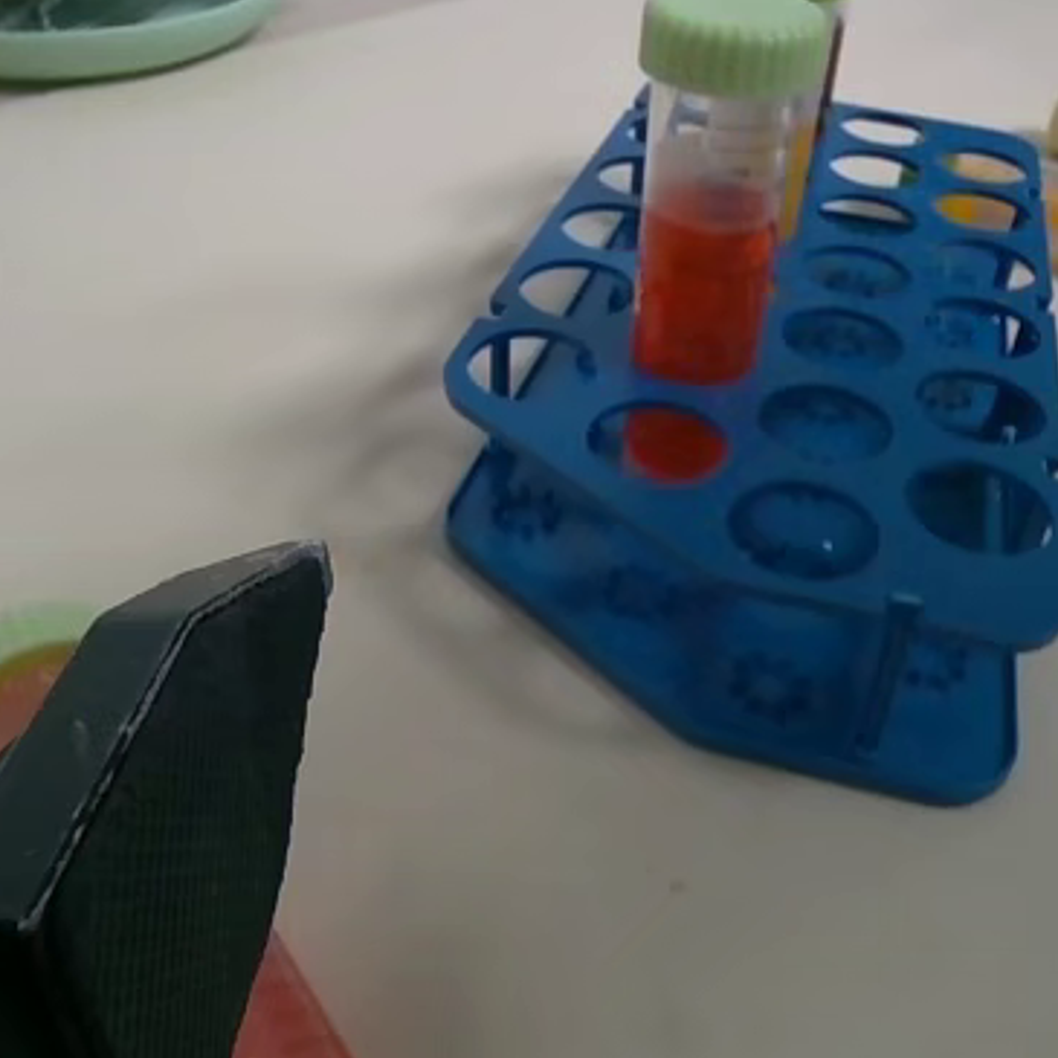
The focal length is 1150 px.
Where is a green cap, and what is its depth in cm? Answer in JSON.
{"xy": [711, 42], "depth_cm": 20.0}
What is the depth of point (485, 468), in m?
0.284
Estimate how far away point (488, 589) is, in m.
0.255
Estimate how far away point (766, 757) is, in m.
0.219
